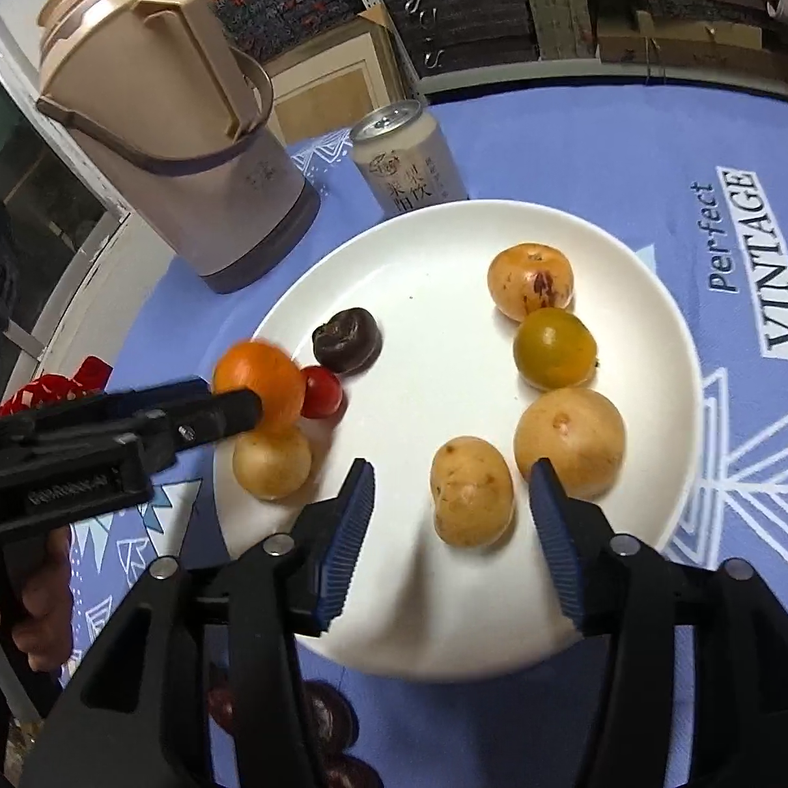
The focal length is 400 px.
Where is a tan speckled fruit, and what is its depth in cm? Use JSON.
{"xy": [471, 491], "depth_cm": 13.8}
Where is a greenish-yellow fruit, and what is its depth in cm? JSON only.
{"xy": [554, 348], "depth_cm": 16.4}
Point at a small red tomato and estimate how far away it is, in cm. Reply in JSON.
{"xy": [323, 392], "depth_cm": 20.6}
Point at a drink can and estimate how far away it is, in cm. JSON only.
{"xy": [408, 159], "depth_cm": 23.0}
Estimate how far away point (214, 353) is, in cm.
31.1
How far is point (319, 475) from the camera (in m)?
0.207
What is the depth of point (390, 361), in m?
0.229
